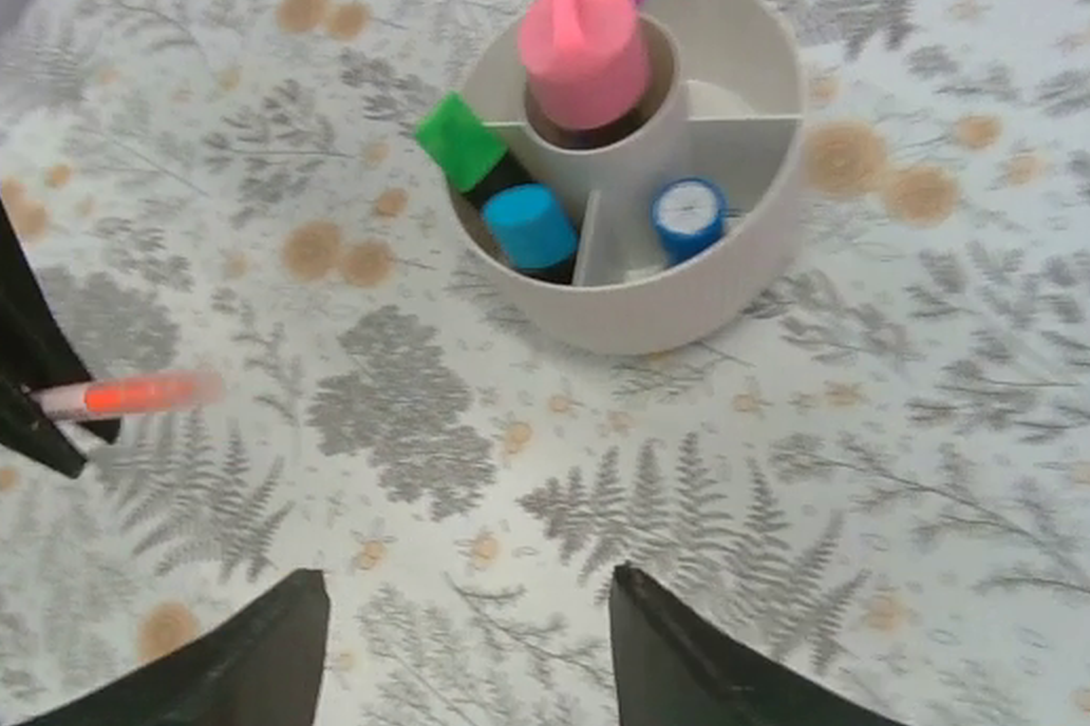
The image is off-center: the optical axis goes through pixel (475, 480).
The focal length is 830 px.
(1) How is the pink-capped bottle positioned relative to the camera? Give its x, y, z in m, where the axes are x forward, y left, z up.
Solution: 0.270, -0.035, 0.145
